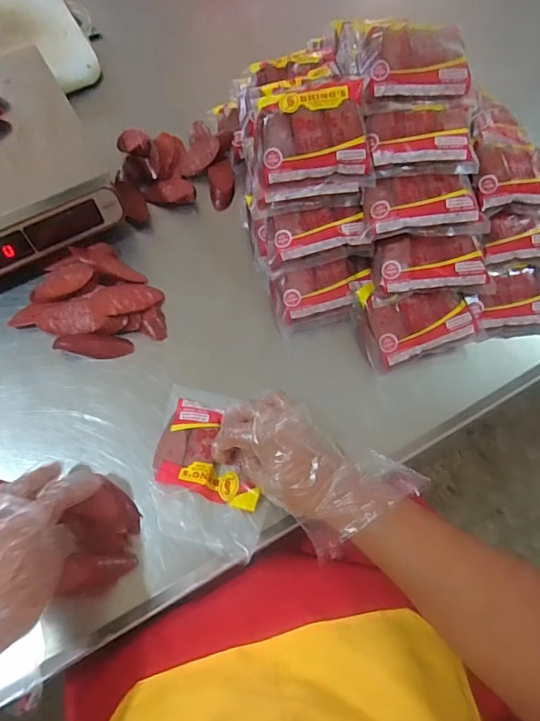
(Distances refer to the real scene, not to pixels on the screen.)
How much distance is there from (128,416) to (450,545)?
37.3 centimetres

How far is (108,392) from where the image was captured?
58.1cm

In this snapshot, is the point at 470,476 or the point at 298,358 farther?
the point at 470,476

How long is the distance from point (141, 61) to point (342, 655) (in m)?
0.930

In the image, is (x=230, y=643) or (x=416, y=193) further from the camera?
(x=416, y=193)

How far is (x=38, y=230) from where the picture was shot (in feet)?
1.962

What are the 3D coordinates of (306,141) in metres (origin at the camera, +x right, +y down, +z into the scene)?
(0.042, -0.250, 0.545)

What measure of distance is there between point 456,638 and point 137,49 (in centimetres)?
97.7

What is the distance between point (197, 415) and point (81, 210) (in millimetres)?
304

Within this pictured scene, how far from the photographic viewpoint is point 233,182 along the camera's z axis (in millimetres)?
699

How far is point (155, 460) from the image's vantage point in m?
0.537

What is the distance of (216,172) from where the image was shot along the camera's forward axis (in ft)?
2.297

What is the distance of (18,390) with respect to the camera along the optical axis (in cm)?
58.3

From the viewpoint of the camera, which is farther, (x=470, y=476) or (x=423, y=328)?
(x=470, y=476)

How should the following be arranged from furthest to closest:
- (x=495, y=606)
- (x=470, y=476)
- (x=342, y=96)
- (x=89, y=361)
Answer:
(x=470, y=476)
(x=89, y=361)
(x=342, y=96)
(x=495, y=606)

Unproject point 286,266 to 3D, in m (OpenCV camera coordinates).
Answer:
(0.021, -0.117, 0.596)

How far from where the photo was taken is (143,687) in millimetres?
450

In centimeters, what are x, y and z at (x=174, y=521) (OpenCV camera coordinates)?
(-10.4, 17.5, 52.0)

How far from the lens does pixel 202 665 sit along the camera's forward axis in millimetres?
454

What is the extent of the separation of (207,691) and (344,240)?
1.597 feet

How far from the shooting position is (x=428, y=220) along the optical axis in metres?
0.544

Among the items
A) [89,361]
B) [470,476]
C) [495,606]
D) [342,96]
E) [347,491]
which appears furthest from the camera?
[470,476]

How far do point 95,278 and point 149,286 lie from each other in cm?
6.7
